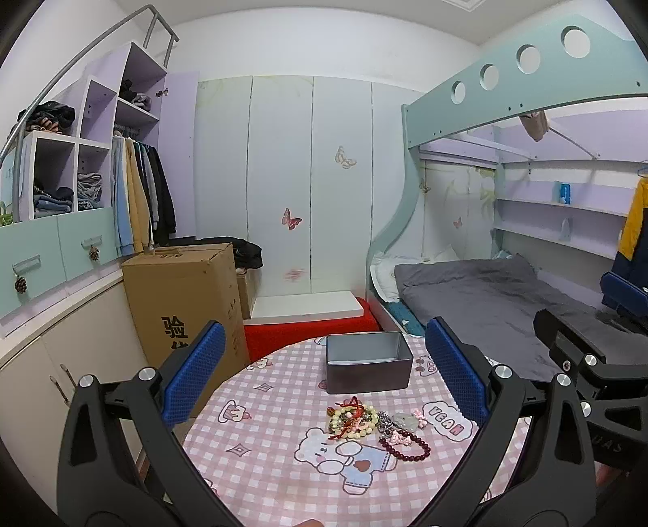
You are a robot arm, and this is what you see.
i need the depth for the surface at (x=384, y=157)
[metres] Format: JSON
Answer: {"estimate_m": 1.512}
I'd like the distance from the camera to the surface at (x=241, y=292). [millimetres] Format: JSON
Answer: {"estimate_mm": 1225}
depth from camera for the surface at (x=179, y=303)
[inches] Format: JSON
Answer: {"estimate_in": 31.8}
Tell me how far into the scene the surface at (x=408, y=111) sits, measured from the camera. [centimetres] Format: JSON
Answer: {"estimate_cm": 139.0}
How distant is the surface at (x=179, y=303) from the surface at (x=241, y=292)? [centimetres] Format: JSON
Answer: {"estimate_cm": 43.3}
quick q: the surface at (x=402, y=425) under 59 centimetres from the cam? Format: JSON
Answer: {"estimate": true}
